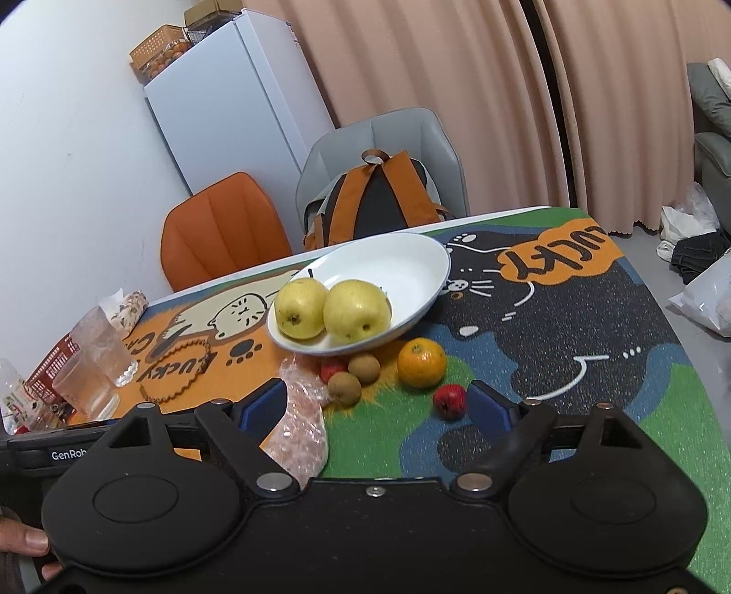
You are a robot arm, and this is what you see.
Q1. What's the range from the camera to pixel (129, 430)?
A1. around 6.9 centimetres

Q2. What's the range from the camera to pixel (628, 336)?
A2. around 21.8 centimetres

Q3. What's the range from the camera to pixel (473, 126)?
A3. around 128.8 centimetres

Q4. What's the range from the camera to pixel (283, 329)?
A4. around 32.5 centimetres

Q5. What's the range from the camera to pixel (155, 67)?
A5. around 86.6 centimetres

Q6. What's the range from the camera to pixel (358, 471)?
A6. around 21.9 centimetres

